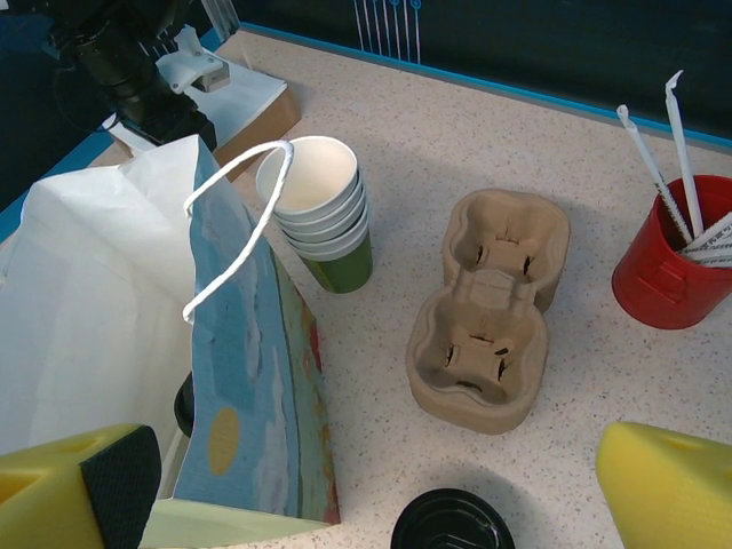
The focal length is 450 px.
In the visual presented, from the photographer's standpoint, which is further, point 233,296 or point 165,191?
point 165,191

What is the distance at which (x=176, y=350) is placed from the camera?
1.341 ft

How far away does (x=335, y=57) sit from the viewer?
748mm

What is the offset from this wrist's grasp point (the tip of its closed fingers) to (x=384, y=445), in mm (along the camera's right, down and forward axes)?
(15, 123, 330)

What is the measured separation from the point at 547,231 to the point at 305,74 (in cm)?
51.3

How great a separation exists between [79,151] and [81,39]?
1.425ft

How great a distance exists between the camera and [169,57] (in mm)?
511

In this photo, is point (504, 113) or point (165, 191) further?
point (504, 113)

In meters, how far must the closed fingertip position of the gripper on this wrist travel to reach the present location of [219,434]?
0.13

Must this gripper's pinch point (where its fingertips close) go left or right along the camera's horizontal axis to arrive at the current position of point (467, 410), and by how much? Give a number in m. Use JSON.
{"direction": "right", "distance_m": 0.072}

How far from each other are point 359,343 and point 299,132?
0.36m

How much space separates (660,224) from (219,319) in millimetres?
389

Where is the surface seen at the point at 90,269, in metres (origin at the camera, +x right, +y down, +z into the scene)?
(-0.201, -0.007, 0.322)

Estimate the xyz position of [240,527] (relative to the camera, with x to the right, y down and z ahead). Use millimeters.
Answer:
(-86, 168, 299)

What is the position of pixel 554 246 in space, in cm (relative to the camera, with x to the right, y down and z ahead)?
(16.2, -2.8, 38.8)

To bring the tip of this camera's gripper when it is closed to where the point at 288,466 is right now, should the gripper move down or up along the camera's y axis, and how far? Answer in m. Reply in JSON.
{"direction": "down", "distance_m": 0.086}

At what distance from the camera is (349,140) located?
64.0 cm

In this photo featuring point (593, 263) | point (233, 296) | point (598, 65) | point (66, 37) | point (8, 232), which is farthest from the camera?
point (8, 232)

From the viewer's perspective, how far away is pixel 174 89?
1.582 feet

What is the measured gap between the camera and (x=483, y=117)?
0.62m

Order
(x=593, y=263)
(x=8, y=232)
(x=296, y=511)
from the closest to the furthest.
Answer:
(x=296, y=511) < (x=593, y=263) < (x=8, y=232)

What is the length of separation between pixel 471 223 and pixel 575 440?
218mm

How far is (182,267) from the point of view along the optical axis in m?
0.38

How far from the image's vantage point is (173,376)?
39.4 cm

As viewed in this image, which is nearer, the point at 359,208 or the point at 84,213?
the point at 84,213

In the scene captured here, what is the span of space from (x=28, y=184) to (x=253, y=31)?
48.0cm

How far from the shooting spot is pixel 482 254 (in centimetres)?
44.0
